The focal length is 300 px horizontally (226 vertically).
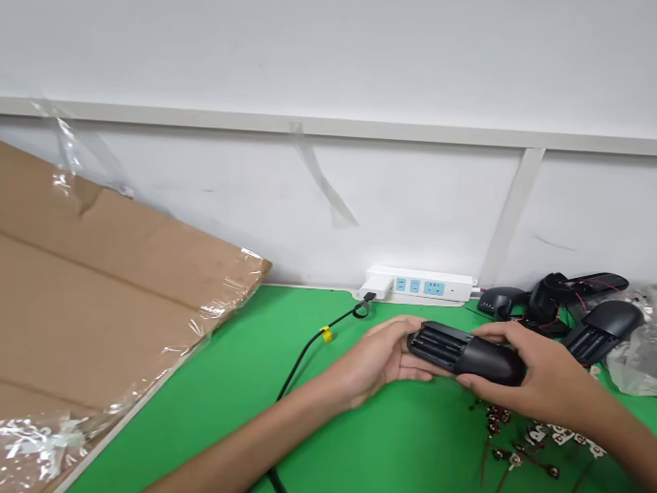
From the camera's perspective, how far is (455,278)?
18.07 inches

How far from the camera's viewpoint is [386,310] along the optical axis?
47.4 centimetres

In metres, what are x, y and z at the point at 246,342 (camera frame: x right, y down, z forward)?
(-0.112, 0.181, 0.458)

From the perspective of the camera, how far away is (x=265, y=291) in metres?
0.523

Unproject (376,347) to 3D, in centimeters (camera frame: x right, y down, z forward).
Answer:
(4.4, 12.9, 27.7)

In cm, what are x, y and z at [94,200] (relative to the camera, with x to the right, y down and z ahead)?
(-27.8, -7.0, 48.8)

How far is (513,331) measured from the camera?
0.245 m

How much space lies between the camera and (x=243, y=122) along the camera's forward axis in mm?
426

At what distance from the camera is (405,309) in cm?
47.4

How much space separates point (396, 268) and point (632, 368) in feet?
1.249

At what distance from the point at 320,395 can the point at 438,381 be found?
0.171m

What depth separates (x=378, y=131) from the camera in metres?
0.378

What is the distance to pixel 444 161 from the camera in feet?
1.256

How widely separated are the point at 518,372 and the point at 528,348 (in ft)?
0.157

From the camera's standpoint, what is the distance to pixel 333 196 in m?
0.463

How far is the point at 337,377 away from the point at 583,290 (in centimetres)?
41.6

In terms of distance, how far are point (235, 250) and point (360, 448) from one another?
0.357 meters

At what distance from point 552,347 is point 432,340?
12.7 cm
